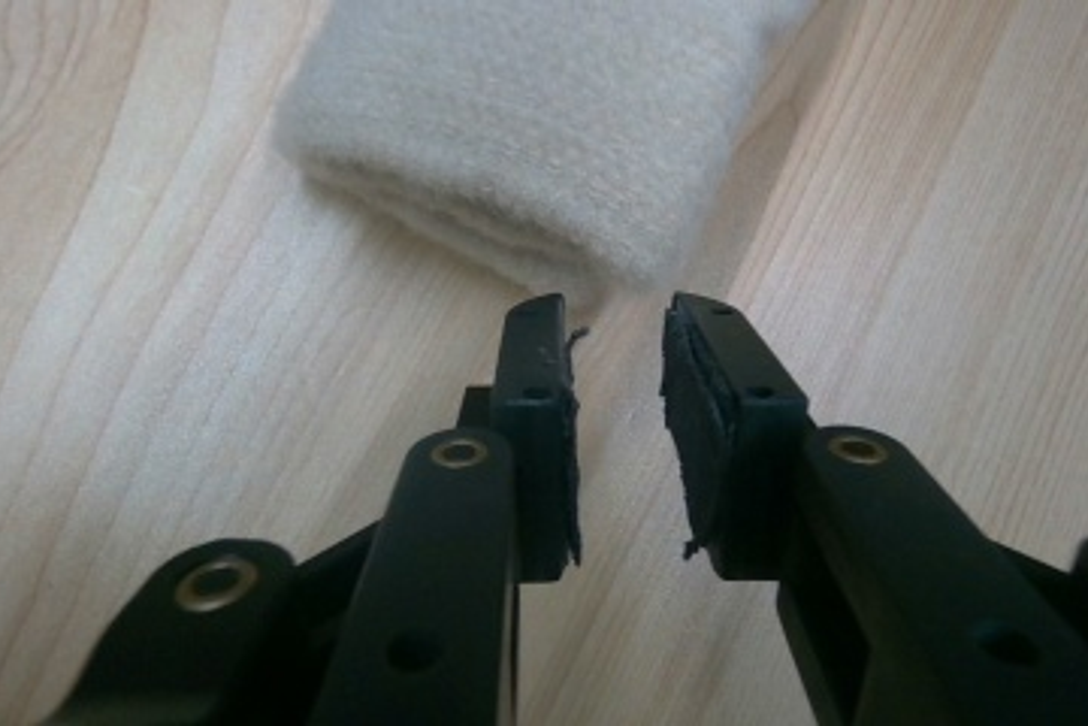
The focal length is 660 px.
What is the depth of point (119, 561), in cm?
12.4
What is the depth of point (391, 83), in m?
0.124
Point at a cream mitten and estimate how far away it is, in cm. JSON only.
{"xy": [527, 122], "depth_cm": 12.2}
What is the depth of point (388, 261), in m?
0.138
